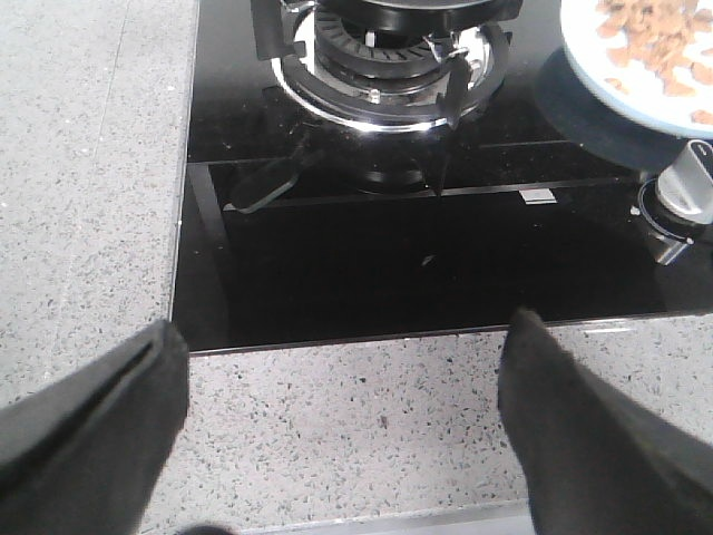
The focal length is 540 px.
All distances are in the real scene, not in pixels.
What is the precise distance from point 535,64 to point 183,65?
0.896 ft

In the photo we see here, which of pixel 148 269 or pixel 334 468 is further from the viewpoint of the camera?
pixel 148 269

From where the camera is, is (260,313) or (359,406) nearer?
(359,406)

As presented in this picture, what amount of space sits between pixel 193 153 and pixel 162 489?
0.685 ft

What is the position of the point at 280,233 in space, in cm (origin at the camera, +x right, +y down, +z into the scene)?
(-4.7, -0.6, 32.9)

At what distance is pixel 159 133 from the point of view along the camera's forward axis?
14.92 inches

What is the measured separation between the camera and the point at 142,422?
3.47 inches

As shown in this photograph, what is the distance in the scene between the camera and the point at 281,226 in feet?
1.089

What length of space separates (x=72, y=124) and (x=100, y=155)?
0.127 ft

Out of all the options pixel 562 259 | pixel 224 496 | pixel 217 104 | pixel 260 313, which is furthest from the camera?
pixel 217 104

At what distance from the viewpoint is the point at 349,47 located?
1.238ft

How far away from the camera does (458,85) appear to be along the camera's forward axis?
1.154ft

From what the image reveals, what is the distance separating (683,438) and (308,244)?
264 millimetres

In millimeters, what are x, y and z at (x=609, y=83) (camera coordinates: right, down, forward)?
(185, -117, 404)

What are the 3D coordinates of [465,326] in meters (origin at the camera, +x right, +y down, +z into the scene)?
(0.059, 0.045, 0.298)

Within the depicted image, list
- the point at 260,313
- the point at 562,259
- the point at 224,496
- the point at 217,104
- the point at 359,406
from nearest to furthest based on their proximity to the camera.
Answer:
the point at 224,496 → the point at 359,406 → the point at 260,313 → the point at 562,259 → the point at 217,104

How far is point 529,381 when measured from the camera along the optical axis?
10.2 cm

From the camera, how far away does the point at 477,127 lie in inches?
15.24

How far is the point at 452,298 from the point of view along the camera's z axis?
0.307m

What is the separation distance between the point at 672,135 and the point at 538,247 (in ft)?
0.489

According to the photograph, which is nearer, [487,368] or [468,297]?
[487,368]

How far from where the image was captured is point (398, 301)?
0.999 ft
